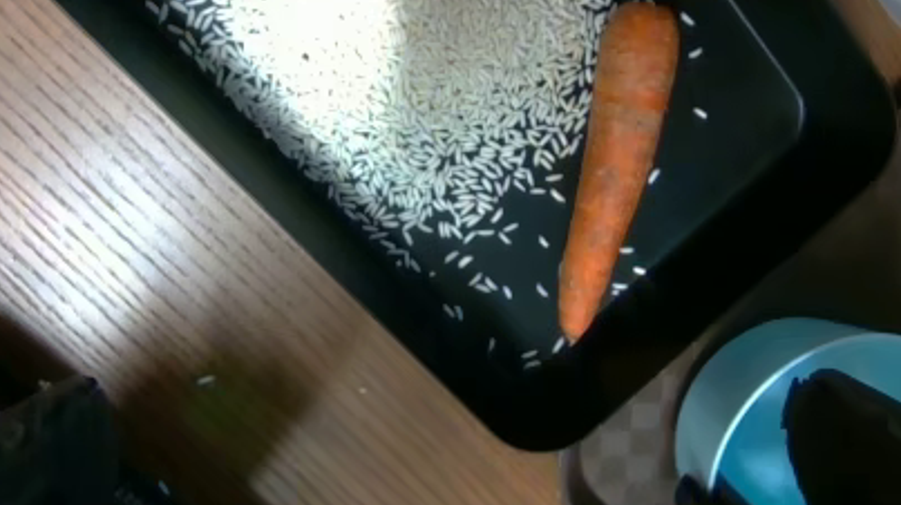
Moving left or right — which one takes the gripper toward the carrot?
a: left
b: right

b

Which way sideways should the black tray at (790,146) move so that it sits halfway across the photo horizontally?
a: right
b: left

b

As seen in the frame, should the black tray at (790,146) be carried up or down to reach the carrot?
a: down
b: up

b

